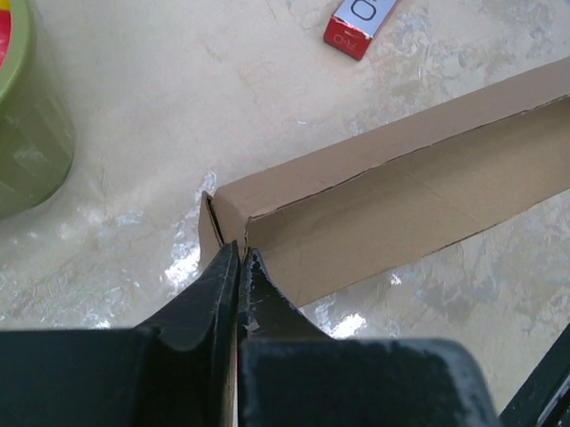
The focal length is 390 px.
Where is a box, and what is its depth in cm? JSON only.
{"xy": [350, 212], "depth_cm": 18.3}
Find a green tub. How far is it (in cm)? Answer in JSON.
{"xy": [4, 153], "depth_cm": 22.6}
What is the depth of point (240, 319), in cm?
8.2
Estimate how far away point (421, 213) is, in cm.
19.1
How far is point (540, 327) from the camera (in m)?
0.376
